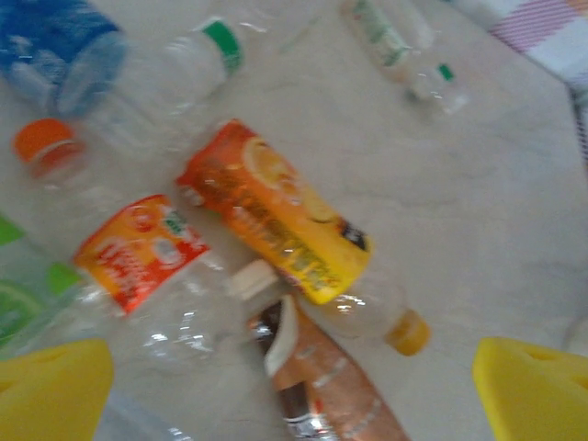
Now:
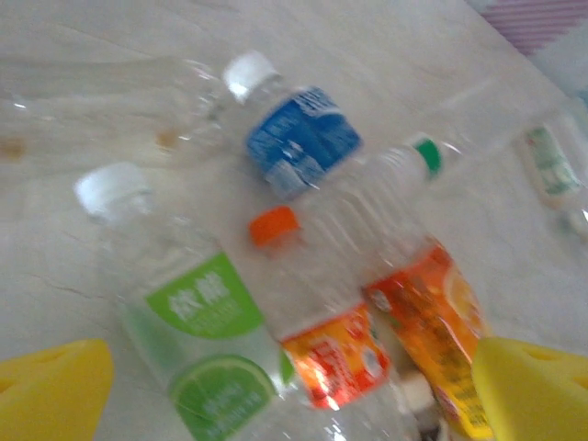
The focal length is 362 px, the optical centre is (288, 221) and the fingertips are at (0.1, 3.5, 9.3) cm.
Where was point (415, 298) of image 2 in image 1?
[218, 180]
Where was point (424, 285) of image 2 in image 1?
[221, 163]
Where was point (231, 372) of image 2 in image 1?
out of view
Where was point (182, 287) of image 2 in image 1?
out of view
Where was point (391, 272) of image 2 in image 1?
[187, 160]
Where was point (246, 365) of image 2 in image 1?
[2, 287]
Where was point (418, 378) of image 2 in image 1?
[256, 264]
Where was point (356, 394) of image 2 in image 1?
[155, 287]
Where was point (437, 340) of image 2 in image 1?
[257, 219]
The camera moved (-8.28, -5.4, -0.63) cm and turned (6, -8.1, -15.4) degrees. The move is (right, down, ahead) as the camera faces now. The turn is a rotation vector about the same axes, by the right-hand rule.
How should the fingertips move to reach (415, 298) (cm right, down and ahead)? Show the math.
Match in image 1: (218, 180)
Lens distortion: small
With the camera's turn undone = (218, 180) rotated by (-6, 8.1, 15.4) degrees = (278, 208)
Disparity in x = 278 - 415 = -137 px
Pixels from centre = 278 - 288 = -10 px
Depth = (focal length * move right - pixels from centre * move ahead) / disparity = (362 * (-8.28) - (-10) * (-0.63)) / (-137) = (-2997.36 - 6.3) / (-137) = -3003.66 / (-137) = 21.9 cm
Right of the camera = (x - centre x) * depth / focal length = (415 - 288) * 21.9 / 362 = 7.7 cm
Down from the camera = (y - centre y) * depth / focal length = (298 - 221) * 21.9 / 362 = 4.7 cm
From the fingertips = (right, down, depth) - fingertips = (7.7, 4.7, 21.9) - (0.1, 3.5, 9.3) = (7.6, 1.2, 12.6) cm
Would closing now pinch that exact spot? no
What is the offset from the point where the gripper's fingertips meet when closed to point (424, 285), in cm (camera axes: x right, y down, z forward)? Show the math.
Match in image 1: (221, 163)
Lens distortion: small
With the camera's turn undone = (221, 163) rotated by (-6, 8.1, 15.4) degrees = (285, 193)
Disparity in x = 285 - 424 = -139 px
Pixels from centre = 285 - 288 = -3 px
Depth = (focal length * move right - pixels from centre * move ahead) / disparity = (362 * (-8.28) - (-3) * (-0.63)) / (-139) = (-2997.36 - 1.89) / (-139) = -2999.25 / (-139) = 21.6 cm
Right of the camera = (x - centre x) * depth / focal length = (424 - 288) * 21.6 / 362 = 8.1 cm
Down from the camera = (y - centre y) * depth / focal length = (285 - 221) * 21.6 / 362 = 3.8 cm
From the fingertips = (right, down, depth) - fingertips = (8.1, 3.8, 21.6) - (0.1, 3.5, 9.3) = (8.0, 0.3, 12.3) cm
Would closing now pinch that exact spot? no
